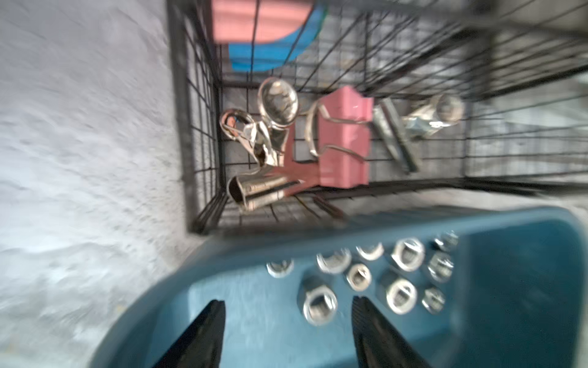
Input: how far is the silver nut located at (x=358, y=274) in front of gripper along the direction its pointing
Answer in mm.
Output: 45 mm
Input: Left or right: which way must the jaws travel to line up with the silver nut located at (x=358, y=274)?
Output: right
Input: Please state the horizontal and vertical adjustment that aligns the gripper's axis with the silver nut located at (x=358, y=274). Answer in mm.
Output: 51 mm to the right, then 32 mm down
